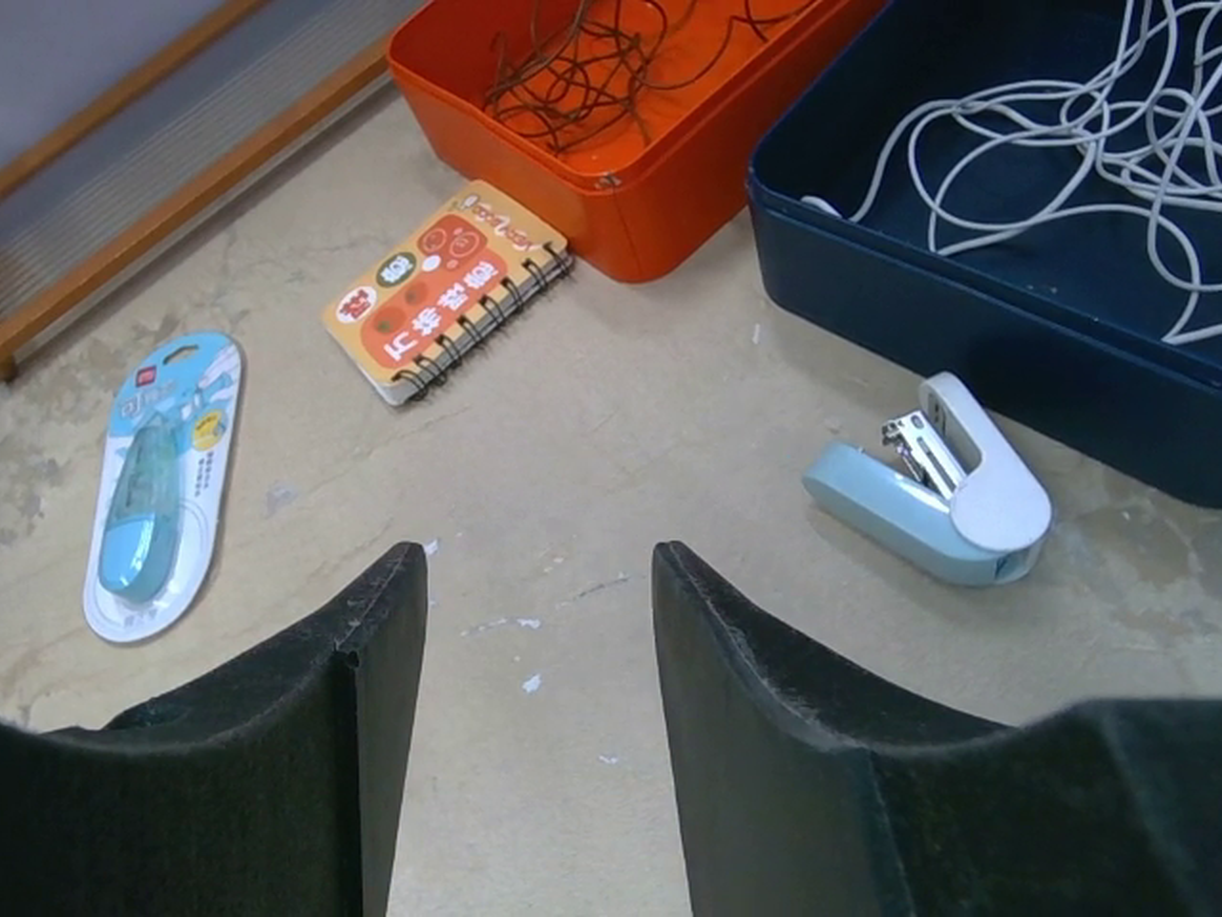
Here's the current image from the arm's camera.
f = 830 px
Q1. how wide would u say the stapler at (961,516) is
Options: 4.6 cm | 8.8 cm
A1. 4.6 cm

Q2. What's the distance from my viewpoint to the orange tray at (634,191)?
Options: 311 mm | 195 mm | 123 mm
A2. 311 mm

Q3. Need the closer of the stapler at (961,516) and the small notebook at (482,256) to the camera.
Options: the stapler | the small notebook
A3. the stapler

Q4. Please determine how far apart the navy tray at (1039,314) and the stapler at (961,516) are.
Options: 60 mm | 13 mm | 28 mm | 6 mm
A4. 60 mm

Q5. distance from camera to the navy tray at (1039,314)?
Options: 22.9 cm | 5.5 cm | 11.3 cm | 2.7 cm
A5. 22.9 cm

